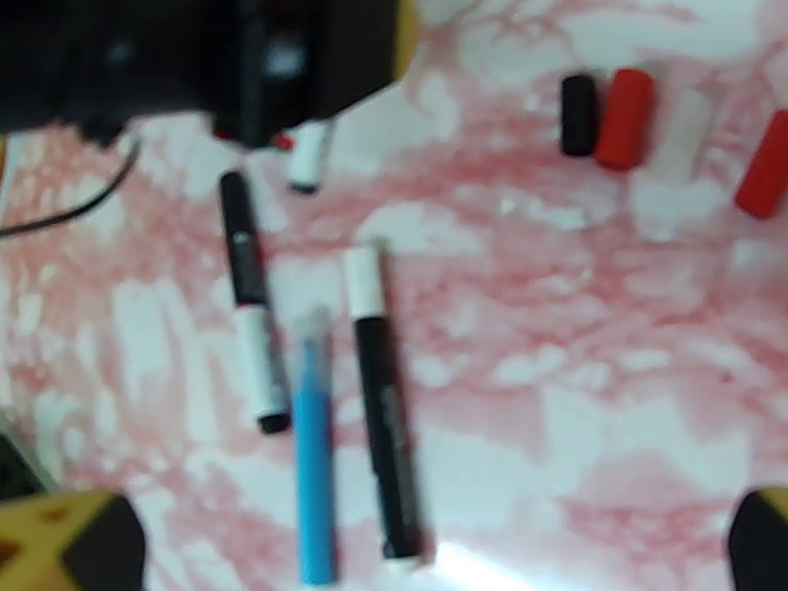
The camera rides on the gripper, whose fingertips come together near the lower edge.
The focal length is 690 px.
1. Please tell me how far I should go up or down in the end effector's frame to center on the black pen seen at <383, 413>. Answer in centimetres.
down 11.6 cm
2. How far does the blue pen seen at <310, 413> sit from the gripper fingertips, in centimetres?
about 21.9 cm
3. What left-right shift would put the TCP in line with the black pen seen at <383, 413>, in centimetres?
left 2.5 cm
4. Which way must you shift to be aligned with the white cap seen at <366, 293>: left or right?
left
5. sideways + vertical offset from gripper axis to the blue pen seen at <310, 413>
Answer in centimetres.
left 5.9 cm, down 13.2 cm
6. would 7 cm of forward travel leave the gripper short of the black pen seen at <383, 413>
yes
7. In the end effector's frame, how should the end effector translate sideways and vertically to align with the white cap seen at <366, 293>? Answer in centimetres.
left 3.3 cm, down 8.2 cm
